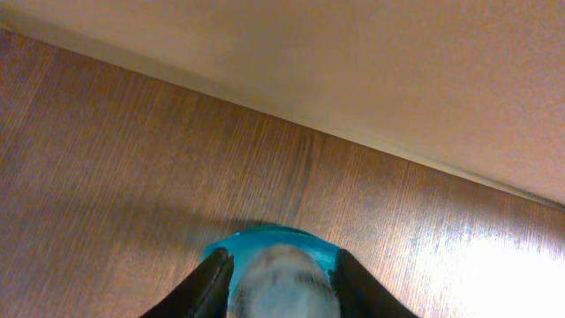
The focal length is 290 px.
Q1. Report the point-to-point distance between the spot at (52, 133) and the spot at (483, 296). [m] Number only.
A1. 0.425

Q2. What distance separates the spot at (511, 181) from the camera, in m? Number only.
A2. 0.261

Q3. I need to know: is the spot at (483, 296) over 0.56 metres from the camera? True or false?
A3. False

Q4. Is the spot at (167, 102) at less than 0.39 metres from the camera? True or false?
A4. True

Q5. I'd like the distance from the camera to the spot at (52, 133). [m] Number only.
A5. 0.268

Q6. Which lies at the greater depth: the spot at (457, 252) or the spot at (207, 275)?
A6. spot at (457, 252)

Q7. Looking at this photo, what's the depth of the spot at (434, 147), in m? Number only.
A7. 0.244

